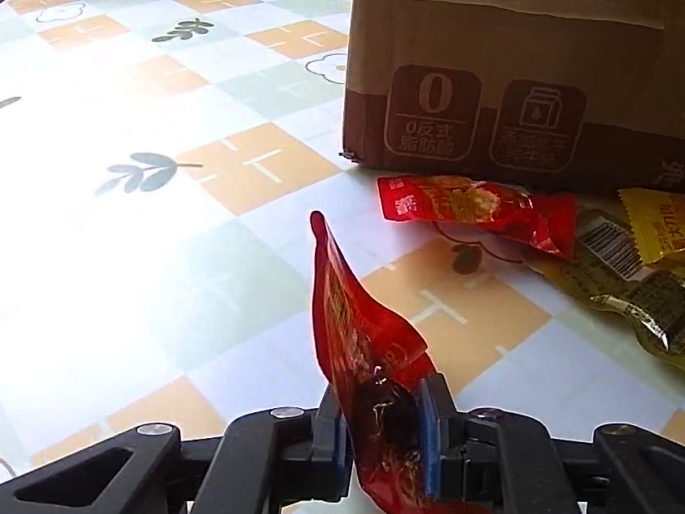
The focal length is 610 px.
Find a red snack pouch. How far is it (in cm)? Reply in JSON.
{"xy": [541, 220], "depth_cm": 23.3}
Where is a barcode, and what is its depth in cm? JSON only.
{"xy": [604, 238], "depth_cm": 24.7}
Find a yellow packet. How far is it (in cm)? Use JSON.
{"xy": [676, 227], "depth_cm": 24.5}
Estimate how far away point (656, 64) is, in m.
0.22
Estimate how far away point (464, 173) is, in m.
0.27
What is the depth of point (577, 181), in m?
0.27
